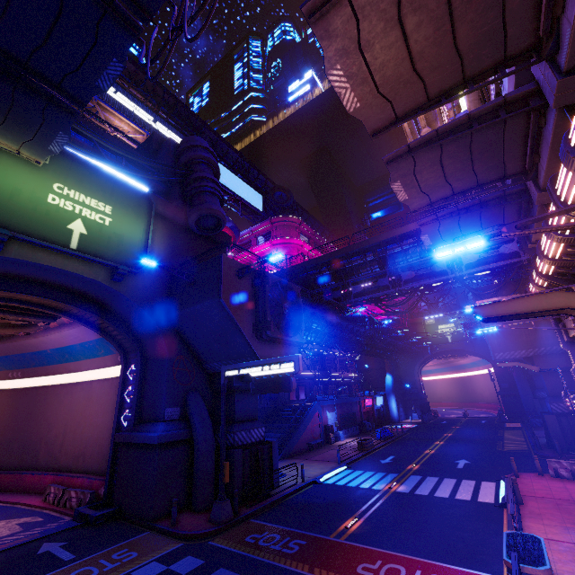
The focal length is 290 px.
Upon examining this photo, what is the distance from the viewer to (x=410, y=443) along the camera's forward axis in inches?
1237

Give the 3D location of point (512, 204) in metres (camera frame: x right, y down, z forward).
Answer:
(9.72, -3.59, 12.42)

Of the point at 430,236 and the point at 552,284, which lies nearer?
the point at 552,284

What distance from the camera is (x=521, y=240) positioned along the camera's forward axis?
14.7 metres

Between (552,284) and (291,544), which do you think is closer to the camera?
(552,284)

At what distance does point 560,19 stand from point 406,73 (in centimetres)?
293

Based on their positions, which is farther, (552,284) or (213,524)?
(213,524)

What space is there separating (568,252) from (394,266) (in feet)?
64.6

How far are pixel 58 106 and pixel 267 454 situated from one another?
20272 mm

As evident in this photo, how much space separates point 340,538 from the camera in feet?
38.9

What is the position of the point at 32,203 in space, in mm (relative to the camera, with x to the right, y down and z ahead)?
(-11870, -3915, 13398)

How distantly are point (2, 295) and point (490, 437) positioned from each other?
43.8m

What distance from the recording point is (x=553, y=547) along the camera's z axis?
389 inches

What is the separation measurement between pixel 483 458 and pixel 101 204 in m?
32.6

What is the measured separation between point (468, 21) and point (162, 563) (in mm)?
18845

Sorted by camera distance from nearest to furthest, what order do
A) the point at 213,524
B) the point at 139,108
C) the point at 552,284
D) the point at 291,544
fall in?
the point at 552,284
the point at 291,544
the point at 213,524
the point at 139,108

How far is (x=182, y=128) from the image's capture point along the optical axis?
44312mm

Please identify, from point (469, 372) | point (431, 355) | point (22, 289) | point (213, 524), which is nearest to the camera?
point (213, 524)

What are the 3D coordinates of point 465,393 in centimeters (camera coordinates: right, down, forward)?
(4598, 2745, 7412)

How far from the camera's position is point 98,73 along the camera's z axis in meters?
9.39

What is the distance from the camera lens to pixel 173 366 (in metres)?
17.8

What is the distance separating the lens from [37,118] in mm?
10734

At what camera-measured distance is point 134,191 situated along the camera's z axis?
17922 millimetres
